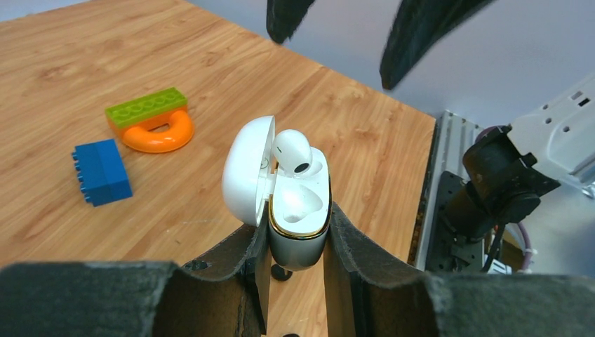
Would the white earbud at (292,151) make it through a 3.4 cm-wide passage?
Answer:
yes
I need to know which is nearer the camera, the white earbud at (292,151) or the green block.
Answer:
the white earbud
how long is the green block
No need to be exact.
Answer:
9 cm
